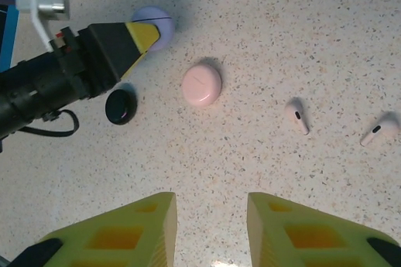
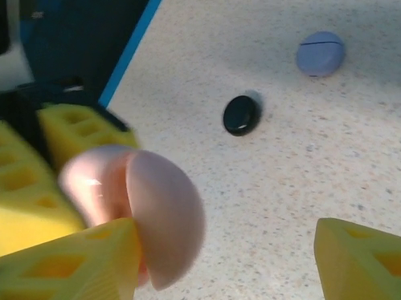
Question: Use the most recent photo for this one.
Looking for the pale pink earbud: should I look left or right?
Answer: left

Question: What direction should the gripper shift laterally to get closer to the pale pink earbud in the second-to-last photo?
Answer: right

